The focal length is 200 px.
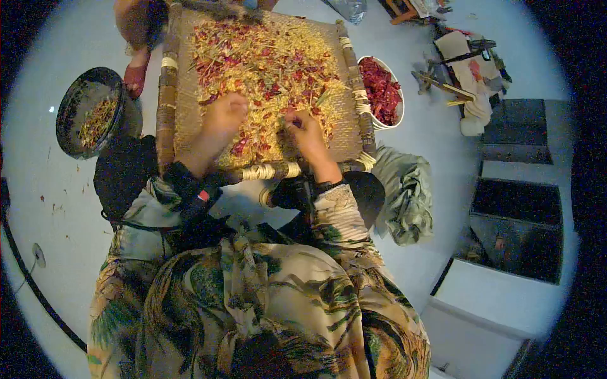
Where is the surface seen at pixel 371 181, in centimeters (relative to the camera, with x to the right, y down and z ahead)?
(21.4, -1.7, 48.7)

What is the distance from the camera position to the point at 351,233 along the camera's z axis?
34.8 centimetres

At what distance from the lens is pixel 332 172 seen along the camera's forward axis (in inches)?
14.76

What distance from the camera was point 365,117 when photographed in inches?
20.33

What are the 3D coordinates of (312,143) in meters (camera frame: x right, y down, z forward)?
(0.043, -0.089, 0.384)

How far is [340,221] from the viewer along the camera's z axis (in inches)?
13.91

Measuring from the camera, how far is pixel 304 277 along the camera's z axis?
8.17 inches

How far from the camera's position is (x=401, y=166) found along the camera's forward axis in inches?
33.74

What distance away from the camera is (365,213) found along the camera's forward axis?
46.7 centimetres

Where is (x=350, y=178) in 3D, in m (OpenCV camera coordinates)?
(0.154, -0.025, 0.491)

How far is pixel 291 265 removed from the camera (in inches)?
8.76

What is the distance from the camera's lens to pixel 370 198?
475mm
